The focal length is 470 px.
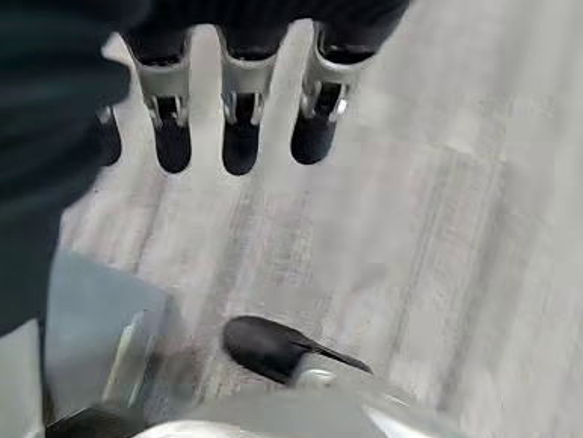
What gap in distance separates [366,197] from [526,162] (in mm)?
191

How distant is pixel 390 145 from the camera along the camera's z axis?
25.56 inches

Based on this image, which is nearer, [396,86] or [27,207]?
[27,207]

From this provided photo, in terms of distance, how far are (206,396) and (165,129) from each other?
44.8cm

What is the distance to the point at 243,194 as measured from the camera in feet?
1.998

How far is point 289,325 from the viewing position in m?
0.573

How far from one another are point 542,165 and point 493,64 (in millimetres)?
140

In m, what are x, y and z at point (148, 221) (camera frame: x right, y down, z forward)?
(-0.179, 0.000, 0.588)

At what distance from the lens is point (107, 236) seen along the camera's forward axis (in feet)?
1.897

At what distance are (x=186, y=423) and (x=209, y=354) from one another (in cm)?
46.5

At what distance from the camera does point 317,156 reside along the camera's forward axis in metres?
0.187

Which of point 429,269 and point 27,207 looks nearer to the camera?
point 27,207

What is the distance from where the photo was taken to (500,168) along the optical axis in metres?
0.654

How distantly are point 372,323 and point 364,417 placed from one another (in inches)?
17.24

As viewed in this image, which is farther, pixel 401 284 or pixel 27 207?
pixel 401 284

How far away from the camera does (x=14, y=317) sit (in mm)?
62

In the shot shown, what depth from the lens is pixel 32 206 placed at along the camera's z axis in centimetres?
5.6

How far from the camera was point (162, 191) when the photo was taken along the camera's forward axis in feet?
1.969

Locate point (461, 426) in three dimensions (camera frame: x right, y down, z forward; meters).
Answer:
(0.191, 0.238, 0.570)

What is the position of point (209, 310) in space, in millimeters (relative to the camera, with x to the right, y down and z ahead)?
(-98, 110, 566)

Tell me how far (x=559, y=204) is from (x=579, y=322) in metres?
0.139
